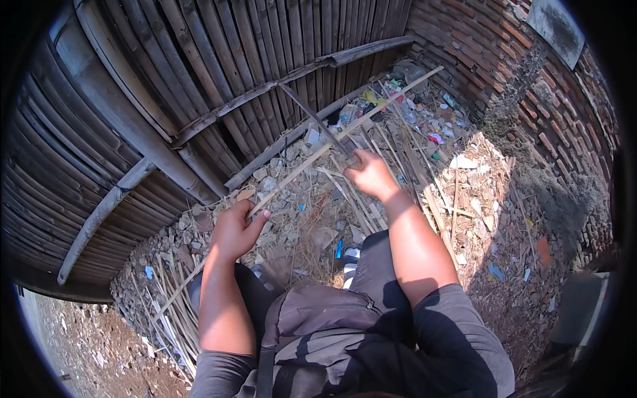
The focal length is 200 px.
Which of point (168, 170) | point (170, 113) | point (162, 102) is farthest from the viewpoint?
point (168, 170)

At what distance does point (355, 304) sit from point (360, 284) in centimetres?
7.8

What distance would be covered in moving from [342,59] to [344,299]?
2.735 ft

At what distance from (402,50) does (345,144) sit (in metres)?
0.835

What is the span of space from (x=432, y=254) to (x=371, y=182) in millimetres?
181

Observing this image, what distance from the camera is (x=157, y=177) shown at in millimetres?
594

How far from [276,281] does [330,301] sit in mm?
410

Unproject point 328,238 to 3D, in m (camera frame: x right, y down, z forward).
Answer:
(0.051, 0.169, 0.800)

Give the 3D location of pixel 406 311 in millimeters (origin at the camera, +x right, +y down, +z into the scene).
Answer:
(191, 243, 346)

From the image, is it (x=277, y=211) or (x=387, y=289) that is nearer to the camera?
(x=387, y=289)

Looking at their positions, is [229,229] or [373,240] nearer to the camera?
[229,229]

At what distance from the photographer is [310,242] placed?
773mm

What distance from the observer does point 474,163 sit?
879 mm

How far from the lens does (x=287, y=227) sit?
0.795 meters

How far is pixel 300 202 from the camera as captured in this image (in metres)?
0.844

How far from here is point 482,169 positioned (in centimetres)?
85.5

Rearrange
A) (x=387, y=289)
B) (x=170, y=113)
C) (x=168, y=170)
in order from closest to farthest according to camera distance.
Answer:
(x=387, y=289)
(x=170, y=113)
(x=168, y=170)

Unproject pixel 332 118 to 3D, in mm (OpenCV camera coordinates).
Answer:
(88, -398, 996)

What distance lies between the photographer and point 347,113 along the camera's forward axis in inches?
39.24

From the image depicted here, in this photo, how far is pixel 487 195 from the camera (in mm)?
814

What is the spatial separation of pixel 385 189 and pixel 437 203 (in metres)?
0.597

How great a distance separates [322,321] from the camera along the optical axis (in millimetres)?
321

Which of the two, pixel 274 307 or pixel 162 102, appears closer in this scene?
pixel 274 307
